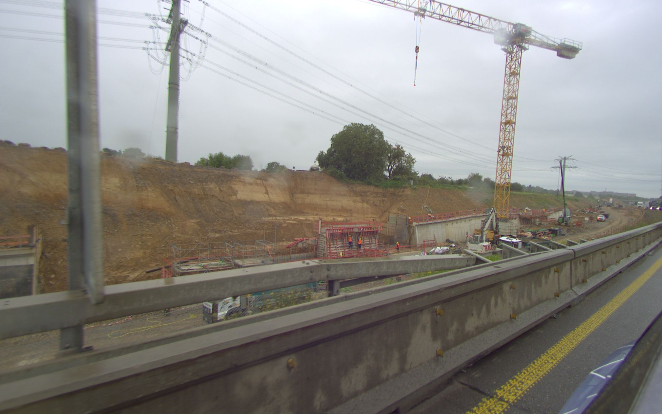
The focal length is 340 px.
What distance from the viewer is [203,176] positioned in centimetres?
6287

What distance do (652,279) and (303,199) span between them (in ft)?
225

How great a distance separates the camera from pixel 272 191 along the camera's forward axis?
2703 inches

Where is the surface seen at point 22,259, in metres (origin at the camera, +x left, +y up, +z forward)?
(24.15, -4.31, 27.19)

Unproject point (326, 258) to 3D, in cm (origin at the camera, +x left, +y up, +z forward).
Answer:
(2, -719, 4589)

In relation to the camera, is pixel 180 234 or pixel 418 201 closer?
pixel 180 234

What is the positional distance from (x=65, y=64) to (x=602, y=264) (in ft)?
27.3

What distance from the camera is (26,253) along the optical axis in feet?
89.8

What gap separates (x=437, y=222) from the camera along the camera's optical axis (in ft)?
207

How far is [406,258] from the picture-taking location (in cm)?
4517

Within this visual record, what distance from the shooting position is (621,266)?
751 centimetres

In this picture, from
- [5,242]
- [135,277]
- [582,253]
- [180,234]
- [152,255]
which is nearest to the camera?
[582,253]

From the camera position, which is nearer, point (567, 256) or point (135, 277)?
point (567, 256)

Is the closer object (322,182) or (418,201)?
(418,201)

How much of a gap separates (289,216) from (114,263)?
31.0 meters

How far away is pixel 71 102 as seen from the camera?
173 cm

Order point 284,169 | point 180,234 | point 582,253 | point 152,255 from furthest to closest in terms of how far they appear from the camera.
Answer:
point 284,169, point 180,234, point 152,255, point 582,253

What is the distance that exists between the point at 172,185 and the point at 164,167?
4.89 m

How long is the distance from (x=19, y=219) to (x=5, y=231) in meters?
4.00

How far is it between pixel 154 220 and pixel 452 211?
185ft

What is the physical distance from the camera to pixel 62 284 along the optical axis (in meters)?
33.6

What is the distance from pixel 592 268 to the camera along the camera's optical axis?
236 inches

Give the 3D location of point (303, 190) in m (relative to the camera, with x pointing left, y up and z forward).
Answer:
(5.13, 2.70, 76.62)
